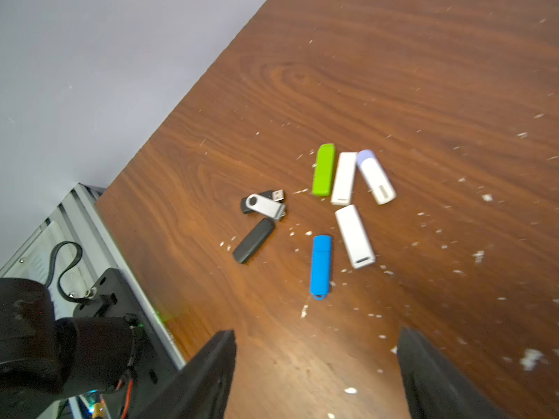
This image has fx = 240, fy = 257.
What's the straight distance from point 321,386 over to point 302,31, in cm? Estimated: 45.3 cm.
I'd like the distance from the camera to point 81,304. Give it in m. Looks like 0.321 m.
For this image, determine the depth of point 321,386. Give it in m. About 0.189 m from the camera.
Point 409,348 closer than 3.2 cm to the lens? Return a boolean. False
